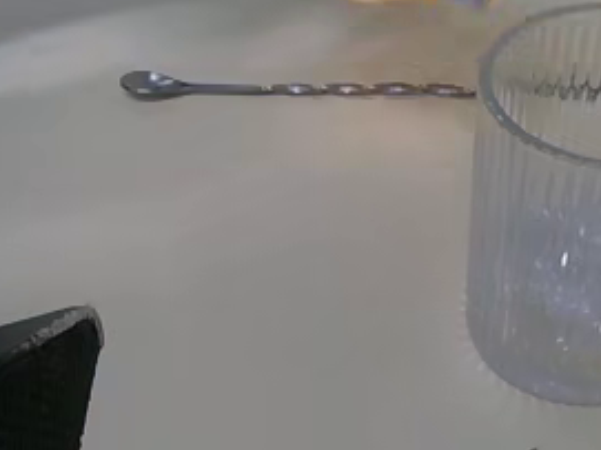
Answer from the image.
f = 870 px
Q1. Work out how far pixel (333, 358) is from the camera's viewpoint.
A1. 0.273 m

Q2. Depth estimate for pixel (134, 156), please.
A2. 0.350 m

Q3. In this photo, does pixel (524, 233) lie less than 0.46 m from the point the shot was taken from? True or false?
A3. true

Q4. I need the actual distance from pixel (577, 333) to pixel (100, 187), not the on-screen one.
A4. 0.188 m

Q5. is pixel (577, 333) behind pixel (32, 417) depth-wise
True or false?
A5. true

